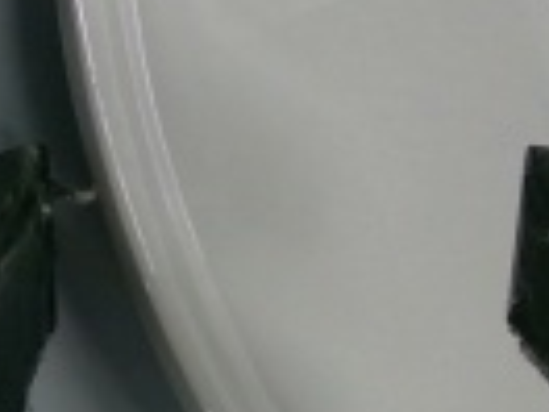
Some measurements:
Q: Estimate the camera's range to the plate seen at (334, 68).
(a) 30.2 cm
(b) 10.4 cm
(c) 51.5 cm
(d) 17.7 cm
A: (d)
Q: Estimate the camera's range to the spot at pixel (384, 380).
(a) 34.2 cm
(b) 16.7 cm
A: (b)
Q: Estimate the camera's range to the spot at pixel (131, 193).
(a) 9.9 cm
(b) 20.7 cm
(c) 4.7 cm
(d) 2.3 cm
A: (a)
